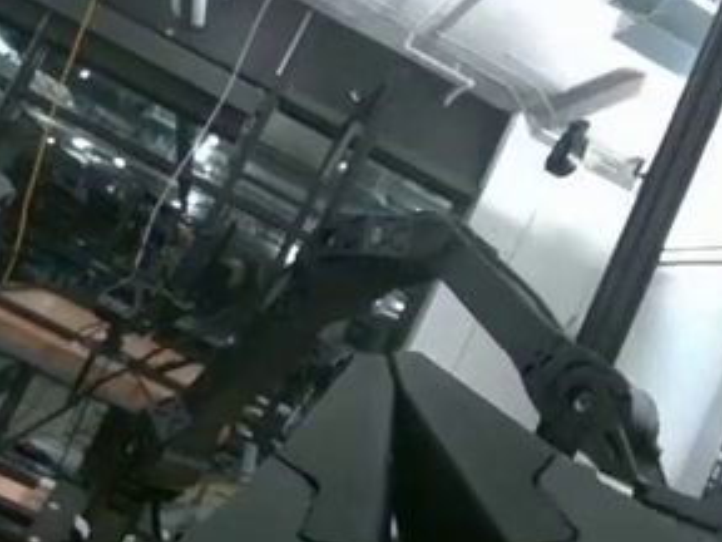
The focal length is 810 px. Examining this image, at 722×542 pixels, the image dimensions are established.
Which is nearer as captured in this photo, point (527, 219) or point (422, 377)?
point (422, 377)

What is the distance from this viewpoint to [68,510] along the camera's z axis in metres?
0.771

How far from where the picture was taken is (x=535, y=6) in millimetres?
4214

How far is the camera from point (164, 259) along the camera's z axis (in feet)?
15.311

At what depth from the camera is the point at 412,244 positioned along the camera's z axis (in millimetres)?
653

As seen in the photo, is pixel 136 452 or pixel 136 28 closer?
pixel 136 452

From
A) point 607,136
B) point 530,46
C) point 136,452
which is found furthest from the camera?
point 607,136

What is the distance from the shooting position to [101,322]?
241.4 cm

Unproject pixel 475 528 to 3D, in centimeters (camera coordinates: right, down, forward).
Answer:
(0.9, 2.2, 6.9)

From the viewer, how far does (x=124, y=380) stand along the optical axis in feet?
6.228

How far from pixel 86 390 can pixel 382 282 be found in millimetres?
1420

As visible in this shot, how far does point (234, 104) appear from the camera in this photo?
501.2 cm

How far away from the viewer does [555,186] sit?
5.272 meters

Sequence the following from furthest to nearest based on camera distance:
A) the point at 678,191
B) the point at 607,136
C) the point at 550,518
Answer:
the point at 607,136 > the point at 678,191 > the point at 550,518

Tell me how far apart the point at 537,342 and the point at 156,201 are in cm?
439.5

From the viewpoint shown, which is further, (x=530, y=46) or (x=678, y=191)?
(x=530, y=46)

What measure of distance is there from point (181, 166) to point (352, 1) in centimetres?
146.4

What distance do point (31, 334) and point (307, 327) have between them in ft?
4.583

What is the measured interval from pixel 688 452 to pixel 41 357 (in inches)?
150.63

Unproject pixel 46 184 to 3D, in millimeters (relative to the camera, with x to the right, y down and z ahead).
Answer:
(-1821, -499, 4583)

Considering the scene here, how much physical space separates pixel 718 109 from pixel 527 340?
450mm

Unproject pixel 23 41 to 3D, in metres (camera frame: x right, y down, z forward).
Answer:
(-2.006, -1.362, 4.671)

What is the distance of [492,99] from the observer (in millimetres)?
5325
